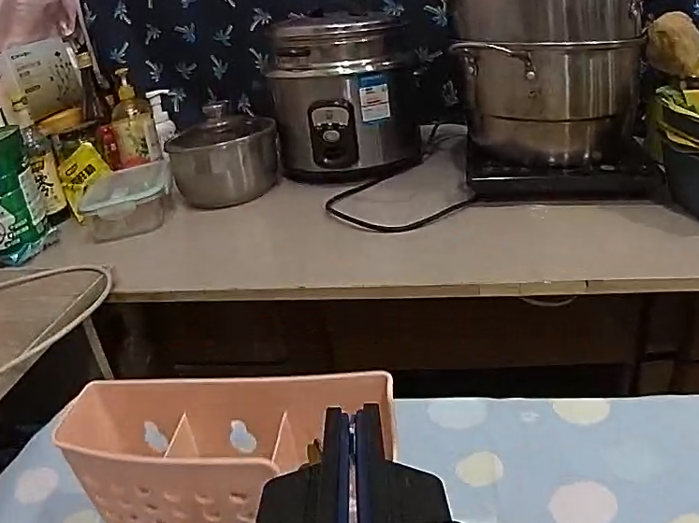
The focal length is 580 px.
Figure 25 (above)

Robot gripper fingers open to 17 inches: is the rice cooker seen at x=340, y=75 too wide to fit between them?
nope
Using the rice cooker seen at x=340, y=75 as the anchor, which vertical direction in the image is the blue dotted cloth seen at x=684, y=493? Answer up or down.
down
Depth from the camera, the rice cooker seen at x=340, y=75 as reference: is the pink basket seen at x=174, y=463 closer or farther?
closer
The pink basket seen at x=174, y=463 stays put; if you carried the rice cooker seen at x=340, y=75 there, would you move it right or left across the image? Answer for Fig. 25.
left
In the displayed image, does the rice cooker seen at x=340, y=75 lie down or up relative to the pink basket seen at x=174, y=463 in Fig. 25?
up
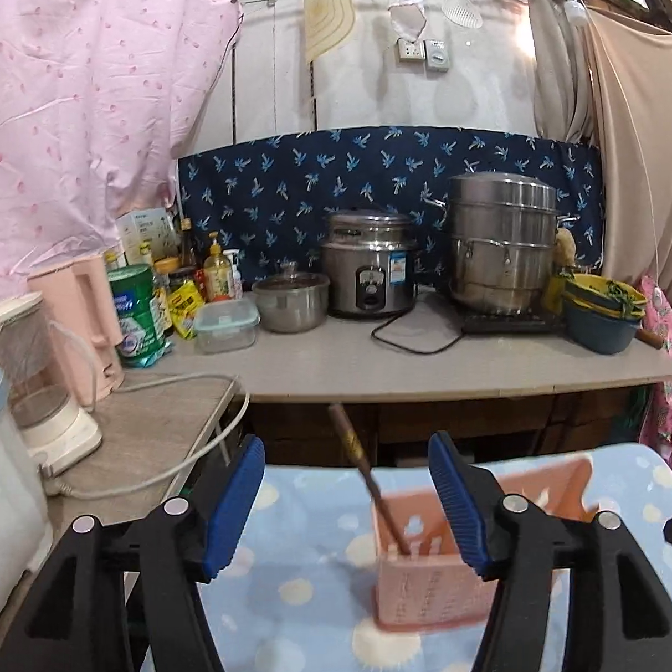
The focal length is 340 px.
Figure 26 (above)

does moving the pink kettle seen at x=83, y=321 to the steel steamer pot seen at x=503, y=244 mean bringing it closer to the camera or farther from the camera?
farther
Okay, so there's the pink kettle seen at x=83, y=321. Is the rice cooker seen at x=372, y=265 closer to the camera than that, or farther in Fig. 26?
farther
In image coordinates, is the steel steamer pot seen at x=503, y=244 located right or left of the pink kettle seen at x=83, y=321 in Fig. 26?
right
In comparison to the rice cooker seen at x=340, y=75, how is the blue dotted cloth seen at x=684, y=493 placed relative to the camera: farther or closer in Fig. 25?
closer
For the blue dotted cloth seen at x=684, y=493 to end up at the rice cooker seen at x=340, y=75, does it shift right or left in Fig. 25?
left
